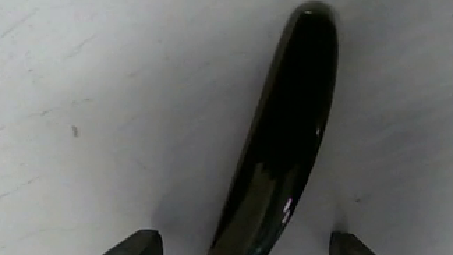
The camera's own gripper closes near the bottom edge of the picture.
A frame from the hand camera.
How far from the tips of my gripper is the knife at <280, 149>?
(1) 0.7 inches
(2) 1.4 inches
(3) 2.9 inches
(2)
